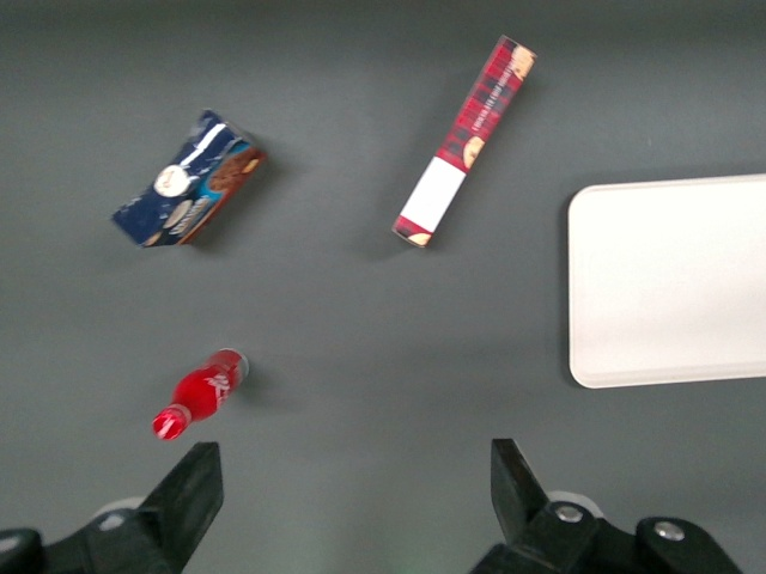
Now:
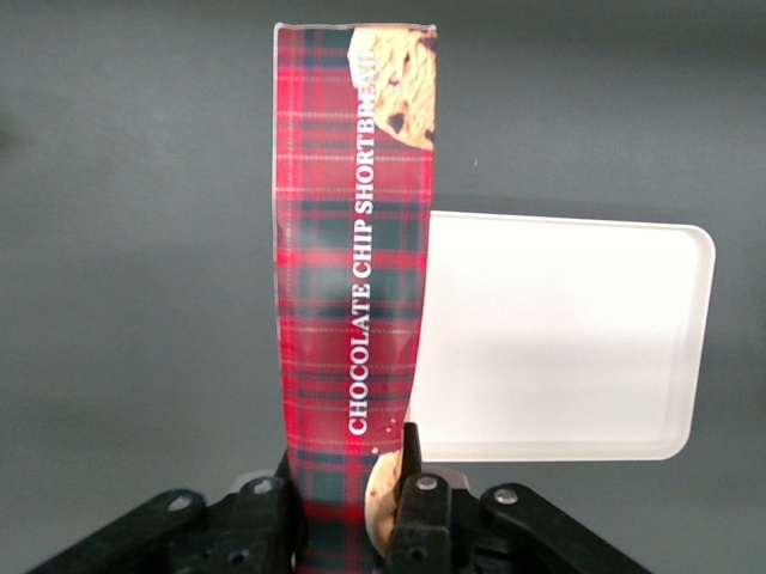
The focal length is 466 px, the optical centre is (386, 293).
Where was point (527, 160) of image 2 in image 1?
[693, 134]
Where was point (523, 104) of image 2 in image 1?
[687, 88]
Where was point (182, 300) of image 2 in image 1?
[425, 273]
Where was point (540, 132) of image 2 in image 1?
[703, 109]
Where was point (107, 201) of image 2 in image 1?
[367, 202]
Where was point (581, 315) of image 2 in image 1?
[746, 258]
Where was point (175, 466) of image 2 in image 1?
[423, 406]
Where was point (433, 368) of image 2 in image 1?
[623, 313]
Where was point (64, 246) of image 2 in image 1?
[337, 240]
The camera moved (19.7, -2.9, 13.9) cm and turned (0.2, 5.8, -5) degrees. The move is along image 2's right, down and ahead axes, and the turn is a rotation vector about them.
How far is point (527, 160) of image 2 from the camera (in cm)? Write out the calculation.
Same point in image 1: (693, 134)
Lens distortion: small
Without the rotation = (693, 134) rotated by (-0.2, -5.8, 5) degrees = (641, 169)
Shift in x = 641 - 527 = 114 px
Pixels from centre = 641 - 386 = 255 px
Depth = (focal length × move right - pixels from centre × move ahead) / shift = (466 × 19.7 - 255 × 13.9) / 114 = (9180.2 - 3544.5) / 114 = 5635.7 / 114 = 49.4 cm
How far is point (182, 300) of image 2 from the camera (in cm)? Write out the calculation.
Same point in image 1: (425, 273)
Lens distortion: small
Without the rotation = (425, 273) rotated by (-0.2, -5.8, 5) degrees = (379, 276)
Shift in x = 379 - 182 = 197 px
Pixels from centre = 379 - 386 = -7 px
Depth = (focal length × move right - pixels from centre × move ahead) / shift = (466 × 19.7 - (-7) × 13.9) / 197 = (9180.2 - (-97.3)) / 197 = 9277.5 / 197 = 47.1 cm
